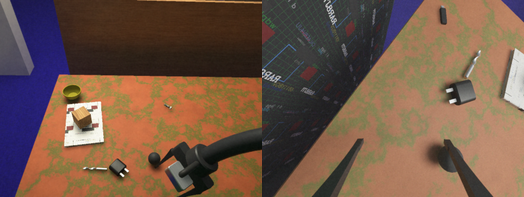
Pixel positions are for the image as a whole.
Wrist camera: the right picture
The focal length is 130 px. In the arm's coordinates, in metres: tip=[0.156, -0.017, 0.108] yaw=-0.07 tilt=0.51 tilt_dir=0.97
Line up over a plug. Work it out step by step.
Plug: at (461, 92)
Spot straight below the gripper: (392, 132)
Offset right in the image ≈ 0.131 m
Offset up in the image ≈ 0.074 m
Image right, in the arm's axes = (cos(yaw), sin(yaw)) = (cos(-0.07), sin(-0.07)) = (0.998, -0.070)
Image up, in the arm's axes = (-sin(yaw), cos(yaw)) = (0.070, 0.998)
Move = offset right × image right + offset up × image up = 0.131 × (0.998, -0.070) + 0.074 × (0.070, 0.998) = (0.136, 0.065) m
Goal = tip + move = (0.156, -0.017) + (0.136, 0.065) = (0.292, 0.048) m
Distance to move = √(0.136² + 0.065²) = 0.151 m
Lined up to begin with (within 0.02 m)? 0.151 ≥ 0.02, so no
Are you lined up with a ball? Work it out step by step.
Ball: at (447, 159)
Spot straight below the gripper: (392, 132)
Offset right in the image ≈ 0.083 m
Offset up in the image ≈ -0.040 m
Image right, in the arm's axes = (cos(yaw), sin(yaw)) = (cos(-0.07), sin(-0.07)) = (0.998, -0.070)
Image up, in the arm's axes = (-sin(yaw), cos(yaw)) = (0.070, 0.998)
Move = offset right × image right + offset up × image up = 0.083 × (0.998, -0.070) + (-0.040) × (0.070, 0.998) = (0.080, -0.046) m
Goal = tip + move = (0.156, -0.017) + (0.080, -0.046) = (0.236, -0.063) m
Distance to move = √(0.080² + (-0.046)²) = 0.092 m
Lined up (within 0.02 m)? 0.092 ≥ 0.02, so no
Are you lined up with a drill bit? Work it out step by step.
Drill bit: at (471, 65)
Spot straight below the gripper: (392, 132)
Offset right in the image ≈ 0.173 m
Offset up in the image ≈ 0.138 m
Image right, in the arm's axes = (cos(yaw), sin(yaw)) = (cos(-0.07), sin(-0.07)) = (0.998, -0.070)
Image up, in the arm's axes = (-sin(yaw), cos(yaw)) = (0.070, 0.998)
Move = offset right × image right + offset up × image up = 0.173 × (0.998, -0.070) + 0.138 × (0.070, 0.998) = (0.182, 0.126) m
Goal = tip + move = (0.156, -0.017) + (0.182, 0.126) = (0.338, 0.109) m
Distance to move = √(0.182² + 0.126²) = 0.221 m
Lined up (within 0.02 m)? 0.221 ≥ 0.02, so no
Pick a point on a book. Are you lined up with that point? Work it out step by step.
Book: at (522, 86)
Spot straight below the gripper: (392, 132)
Offset right in the image ≈ 0.324 m
Offset up in the image ≈ 0.102 m
Image right, in the arm's axes = (cos(yaw), sin(yaw)) = (cos(-0.07), sin(-0.07)) = (0.998, -0.070)
Image up, in the arm's axes = (-sin(yaw), cos(yaw)) = (0.070, 0.998)
Move = offset right × image right + offset up × image up = 0.324 × (0.998, -0.070) + 0.102 × (0.070, 0.998) = (0.330, 0.079) m
Goal = tip + move = (0.156, -0.017) + (0.330, 0.079) = (0.486, 0.062) m
Distance to move = √(0.330² + 0.079²) = 0.339 m
Lined up (within 0.02 m)? 0.339 ≥ 0.02, so no
